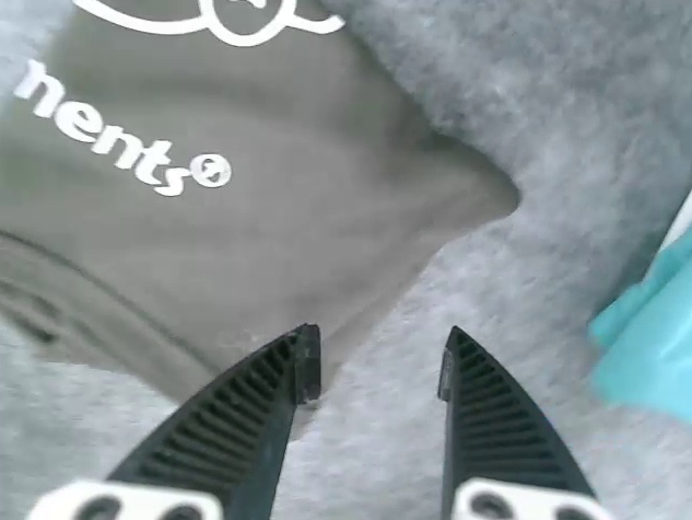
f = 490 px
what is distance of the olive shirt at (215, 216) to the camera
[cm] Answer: It's roughly 20.6 cm from the lens.
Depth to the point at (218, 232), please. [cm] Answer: Somewhere near 20.9 cm.
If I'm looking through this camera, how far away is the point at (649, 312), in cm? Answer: 17.6 cm or so.
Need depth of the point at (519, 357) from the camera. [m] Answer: Depth: 0.227 m.
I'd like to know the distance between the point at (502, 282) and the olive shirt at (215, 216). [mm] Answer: They're about 125 mm apart.
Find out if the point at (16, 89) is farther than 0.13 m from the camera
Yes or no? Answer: yes
